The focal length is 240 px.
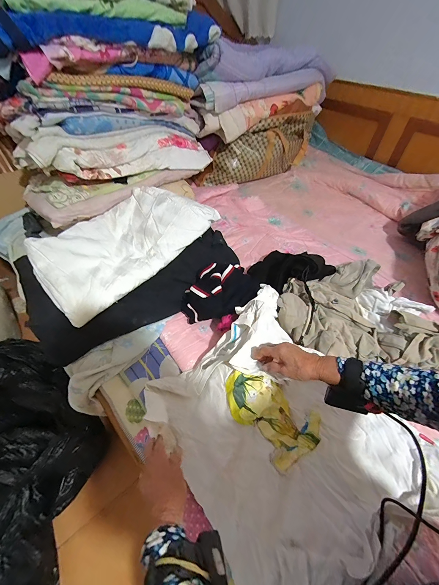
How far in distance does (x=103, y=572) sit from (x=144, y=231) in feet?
3.435

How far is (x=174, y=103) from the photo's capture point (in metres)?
0.839

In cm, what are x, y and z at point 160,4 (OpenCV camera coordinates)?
(-16.5, -80.5, 67.2)

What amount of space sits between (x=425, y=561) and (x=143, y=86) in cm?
127.6

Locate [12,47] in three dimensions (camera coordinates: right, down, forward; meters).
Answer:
(-0.471, -0.558, 0.547)

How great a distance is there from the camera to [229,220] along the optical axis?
3.481 feet

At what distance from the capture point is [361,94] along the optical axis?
1.260 meters

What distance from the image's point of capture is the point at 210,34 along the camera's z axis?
782 millimetres

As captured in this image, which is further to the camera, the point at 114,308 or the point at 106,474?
the point at 106,474

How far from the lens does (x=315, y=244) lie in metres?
0.944

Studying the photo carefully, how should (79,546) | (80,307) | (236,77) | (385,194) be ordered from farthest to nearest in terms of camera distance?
(385,194), (236,77), (79,546), (80,307)

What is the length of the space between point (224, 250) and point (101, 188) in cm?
47.3

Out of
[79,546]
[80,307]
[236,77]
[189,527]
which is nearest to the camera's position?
[189,527]

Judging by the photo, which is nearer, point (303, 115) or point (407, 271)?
point (407, 271)

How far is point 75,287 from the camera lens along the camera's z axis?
626 millimetres

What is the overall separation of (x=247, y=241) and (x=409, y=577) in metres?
0.905

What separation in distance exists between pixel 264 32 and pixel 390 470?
225.8 cm

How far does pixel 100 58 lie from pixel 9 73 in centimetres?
22.7

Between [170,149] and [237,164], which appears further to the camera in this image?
[237,164]

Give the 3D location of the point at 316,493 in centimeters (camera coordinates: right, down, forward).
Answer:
(17.9, 37.1, 44.5)

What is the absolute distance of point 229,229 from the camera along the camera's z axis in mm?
1024

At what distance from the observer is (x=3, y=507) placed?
2.382ft

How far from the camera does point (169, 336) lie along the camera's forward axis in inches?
26.94
